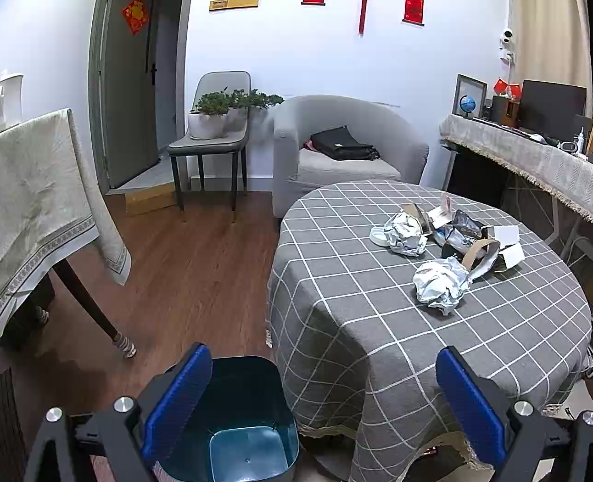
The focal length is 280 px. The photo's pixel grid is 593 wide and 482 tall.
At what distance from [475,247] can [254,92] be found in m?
1.525

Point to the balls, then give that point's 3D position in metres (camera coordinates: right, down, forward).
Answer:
[405, 234], at (0.125, -0.009, 0.310)

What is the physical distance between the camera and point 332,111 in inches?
61.85

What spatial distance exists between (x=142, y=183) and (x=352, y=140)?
1.746 m

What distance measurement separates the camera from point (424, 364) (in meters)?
0.187

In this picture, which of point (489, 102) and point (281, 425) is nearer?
point (281, 425)

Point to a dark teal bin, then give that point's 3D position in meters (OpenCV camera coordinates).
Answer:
[242, 427], at (-0.145, 0.451, 0.575)

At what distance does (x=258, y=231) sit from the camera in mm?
1442

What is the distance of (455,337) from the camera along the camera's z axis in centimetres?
20.9

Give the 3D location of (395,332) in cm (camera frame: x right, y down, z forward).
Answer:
(8.3, 7.6, 21.6)

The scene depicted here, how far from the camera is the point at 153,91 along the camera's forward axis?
2349 millimetres

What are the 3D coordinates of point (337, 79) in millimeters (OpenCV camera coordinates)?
(231, -1023, 1557)

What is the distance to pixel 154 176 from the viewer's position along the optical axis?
7.509 ft

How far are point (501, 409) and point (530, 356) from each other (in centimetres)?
20.8

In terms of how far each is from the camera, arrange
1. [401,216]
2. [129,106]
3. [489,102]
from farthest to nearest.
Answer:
[129,106] → [489,102] → [401,216]

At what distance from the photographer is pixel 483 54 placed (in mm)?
1314

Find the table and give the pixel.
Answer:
[393,353]

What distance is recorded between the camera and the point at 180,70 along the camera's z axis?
152.9 centimetres

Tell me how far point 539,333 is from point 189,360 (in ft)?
1.048

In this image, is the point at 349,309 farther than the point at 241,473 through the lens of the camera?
No
